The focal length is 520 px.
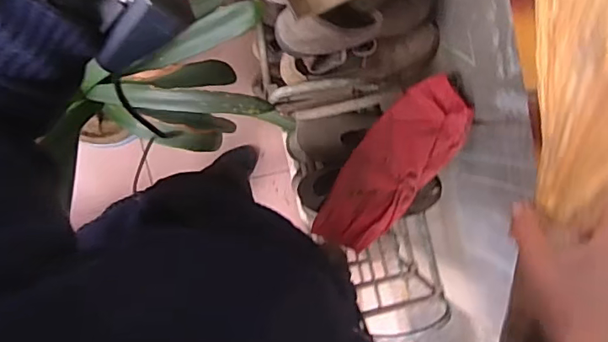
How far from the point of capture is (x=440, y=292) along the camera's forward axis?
1026 millimetres

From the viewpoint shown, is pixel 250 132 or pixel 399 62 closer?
pixel 399 62

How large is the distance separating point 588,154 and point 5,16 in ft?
1.17

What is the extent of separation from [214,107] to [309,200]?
241 millimetres

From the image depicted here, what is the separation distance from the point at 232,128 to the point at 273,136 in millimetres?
162

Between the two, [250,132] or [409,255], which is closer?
[409,255]

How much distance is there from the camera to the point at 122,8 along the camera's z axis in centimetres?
31.1

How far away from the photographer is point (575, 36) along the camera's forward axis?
343 millimetres

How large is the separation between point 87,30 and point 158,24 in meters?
0.04

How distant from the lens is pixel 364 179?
0.94 metres

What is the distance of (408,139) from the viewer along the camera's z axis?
91.1 cm

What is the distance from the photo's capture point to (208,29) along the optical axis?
3.131ft

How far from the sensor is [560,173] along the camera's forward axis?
0.37m

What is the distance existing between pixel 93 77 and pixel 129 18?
29.87 inches

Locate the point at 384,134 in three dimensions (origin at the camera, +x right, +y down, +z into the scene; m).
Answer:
(0.140, -0.064, 0.908)

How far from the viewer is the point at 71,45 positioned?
309 millimetres

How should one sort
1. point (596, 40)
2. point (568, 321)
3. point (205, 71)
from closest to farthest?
point (596, 40)
point (568, 321)
point (205, 71)

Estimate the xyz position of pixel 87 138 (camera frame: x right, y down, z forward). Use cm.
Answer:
(-53.5, -8.0, 128.5)

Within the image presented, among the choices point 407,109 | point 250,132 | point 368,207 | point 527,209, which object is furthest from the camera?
point 250,132

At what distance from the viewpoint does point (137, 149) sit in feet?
4.52

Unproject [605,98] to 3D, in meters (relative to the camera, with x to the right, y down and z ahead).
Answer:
(0.184, -0.044, 0.318)

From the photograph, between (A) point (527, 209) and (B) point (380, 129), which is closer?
(A) point (527, 209)

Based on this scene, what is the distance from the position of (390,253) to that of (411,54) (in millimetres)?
487
